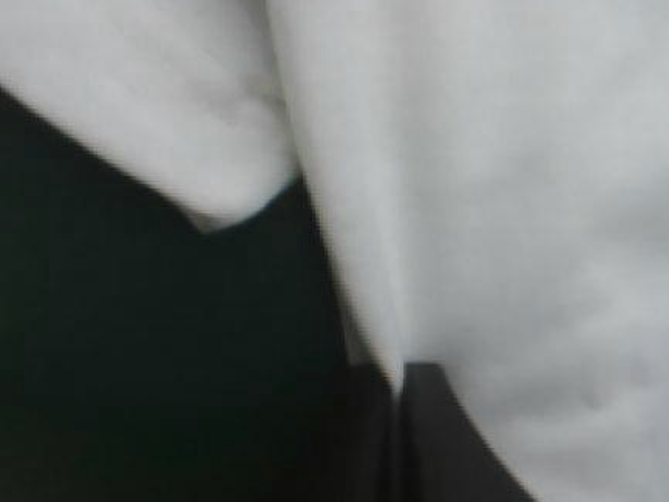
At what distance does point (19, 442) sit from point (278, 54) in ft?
0.216

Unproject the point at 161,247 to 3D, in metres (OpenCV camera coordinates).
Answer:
(-0.025, -0.001, 0.111)

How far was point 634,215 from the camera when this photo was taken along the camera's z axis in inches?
4.57

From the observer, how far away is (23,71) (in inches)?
3.97

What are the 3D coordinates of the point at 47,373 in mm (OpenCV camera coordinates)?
(-40, 17, 112)

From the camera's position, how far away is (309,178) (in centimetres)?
10.9

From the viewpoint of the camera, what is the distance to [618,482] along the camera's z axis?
123 millimetres

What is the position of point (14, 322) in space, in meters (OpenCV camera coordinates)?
(-0.044, 0.010, 0.110)

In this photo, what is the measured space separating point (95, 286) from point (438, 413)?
0.167ft

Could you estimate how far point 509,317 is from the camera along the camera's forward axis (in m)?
0.115

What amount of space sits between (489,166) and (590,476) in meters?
0.053

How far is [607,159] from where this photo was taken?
0.373 ft

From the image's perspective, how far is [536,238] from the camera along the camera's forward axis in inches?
4.47

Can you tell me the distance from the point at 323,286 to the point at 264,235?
0.46 inches

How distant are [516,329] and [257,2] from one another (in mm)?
61

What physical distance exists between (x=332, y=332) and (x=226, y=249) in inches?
0.80

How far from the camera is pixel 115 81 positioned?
10.4 cm

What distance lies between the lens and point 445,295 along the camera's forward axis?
0.376 ft
